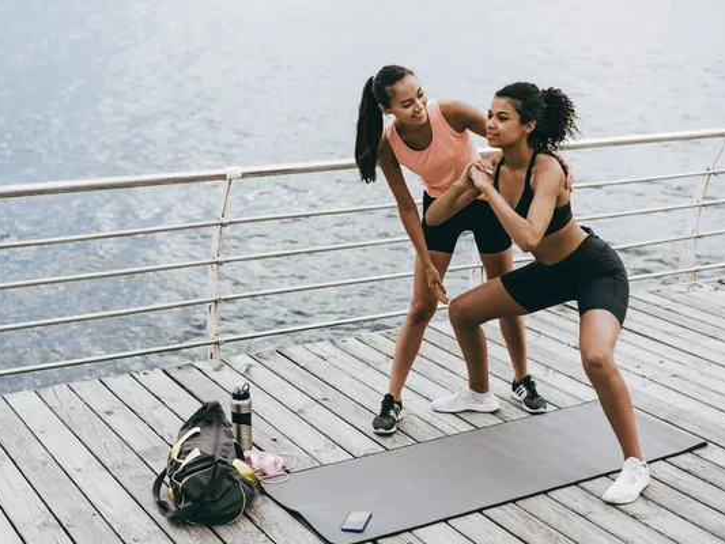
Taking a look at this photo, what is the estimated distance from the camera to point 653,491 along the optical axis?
4.00 m

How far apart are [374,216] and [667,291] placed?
15.1m

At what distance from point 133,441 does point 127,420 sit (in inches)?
8.7

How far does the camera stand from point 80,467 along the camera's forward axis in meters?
4.19

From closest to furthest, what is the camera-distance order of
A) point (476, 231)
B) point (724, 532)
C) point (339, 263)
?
point (724, 532) → point (476, 231) → point (339, 263)

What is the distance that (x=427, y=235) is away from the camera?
4462mm

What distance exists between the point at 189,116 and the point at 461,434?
2203cm

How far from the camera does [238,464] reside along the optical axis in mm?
3951

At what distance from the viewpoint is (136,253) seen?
2093 centimetres

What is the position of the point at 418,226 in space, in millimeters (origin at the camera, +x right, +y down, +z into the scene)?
(223, -182, 4341)

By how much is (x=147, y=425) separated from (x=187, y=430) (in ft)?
1.81

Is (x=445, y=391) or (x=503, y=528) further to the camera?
(x=445, y=391)

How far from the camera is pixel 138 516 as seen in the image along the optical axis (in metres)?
3.82

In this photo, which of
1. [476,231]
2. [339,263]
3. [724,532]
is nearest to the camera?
[724,532]

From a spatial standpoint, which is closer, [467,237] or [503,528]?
[503,528]

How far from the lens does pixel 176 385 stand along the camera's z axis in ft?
16.6

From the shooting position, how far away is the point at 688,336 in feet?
18.9

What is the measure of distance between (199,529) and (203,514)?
0.20 feet

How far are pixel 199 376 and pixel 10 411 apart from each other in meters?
0.89

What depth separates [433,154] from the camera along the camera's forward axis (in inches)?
166

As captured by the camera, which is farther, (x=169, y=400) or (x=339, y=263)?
(x=339, y=263)

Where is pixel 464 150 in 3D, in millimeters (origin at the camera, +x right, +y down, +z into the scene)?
(395, -471, 4213)

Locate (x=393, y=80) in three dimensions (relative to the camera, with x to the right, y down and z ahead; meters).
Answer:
(0.11, -0.69, 3.95)
